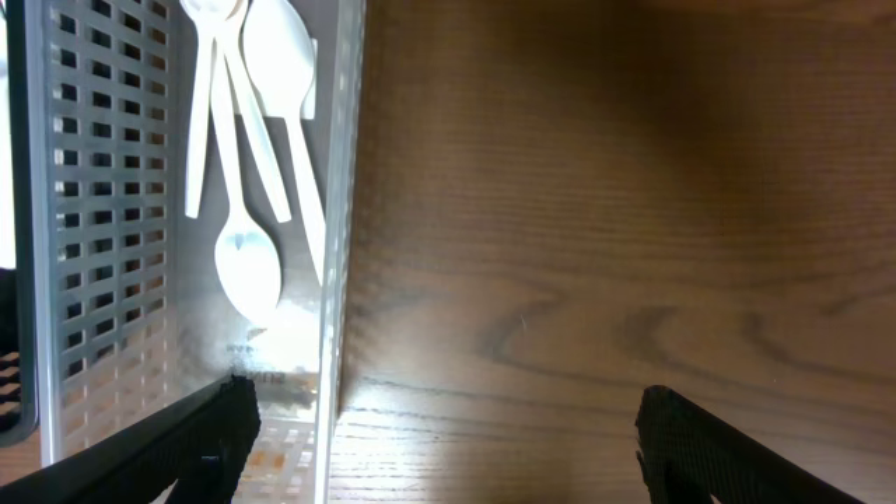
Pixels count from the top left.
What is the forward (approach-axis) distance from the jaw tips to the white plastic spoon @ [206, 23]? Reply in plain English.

Estimated 7.9 inches.

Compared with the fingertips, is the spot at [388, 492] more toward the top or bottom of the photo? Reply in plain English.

The spot at [388, 492] is closer to the bottom edge than the fingertips.

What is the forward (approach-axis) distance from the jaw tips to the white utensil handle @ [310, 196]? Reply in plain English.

Estimated 7.2 inches.

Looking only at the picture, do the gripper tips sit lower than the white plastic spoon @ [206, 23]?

Yes.

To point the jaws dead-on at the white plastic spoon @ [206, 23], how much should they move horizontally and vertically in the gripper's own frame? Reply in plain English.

It's 5.1 inches left and 3.2 inches up in the gripper's frame.

